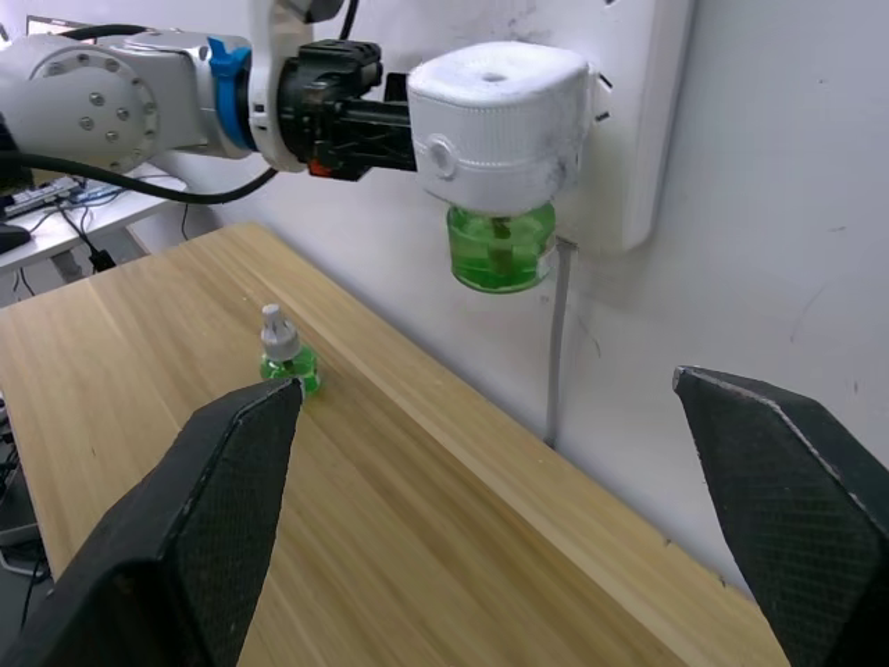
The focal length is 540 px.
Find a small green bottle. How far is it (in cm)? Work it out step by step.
Location: (288, 357)
Opposite edges: (263, 349), (312, 350)
Apparent span = √((312 − 263)² + (350 − 349)²) = 49 px
Physical span ≈ 3.9 cm
Depth = focal length × physical span ÷ apparent span = 540 × 3.9 ÷ 49 = 43.0 cm
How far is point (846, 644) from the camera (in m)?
0.061
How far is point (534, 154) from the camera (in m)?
0.173
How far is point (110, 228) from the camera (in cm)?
84.6
